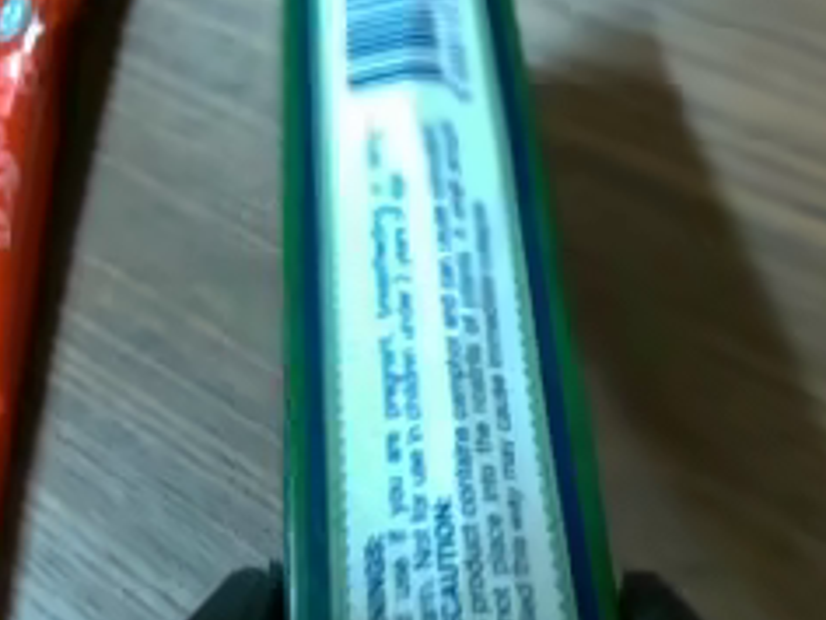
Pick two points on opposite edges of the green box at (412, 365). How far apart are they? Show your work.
Physical size ≈ 2.3 cm
Opposite edges: (288, 379), (573, 347)
Apparent size = √((573 − 288)² + (379 − 347)²) = 287 px
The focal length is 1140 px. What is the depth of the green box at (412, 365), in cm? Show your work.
Depth = focal length × physical size / apparent size = 1140 × 2.3 / 287 = 9.1 cm
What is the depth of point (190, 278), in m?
0.17
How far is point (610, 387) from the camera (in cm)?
14.0
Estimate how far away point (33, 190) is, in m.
0.17
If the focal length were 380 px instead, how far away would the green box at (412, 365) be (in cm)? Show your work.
Depth = focal length × physical size / apparent size = 380 × 2.3 / 287 = 3.0 cm
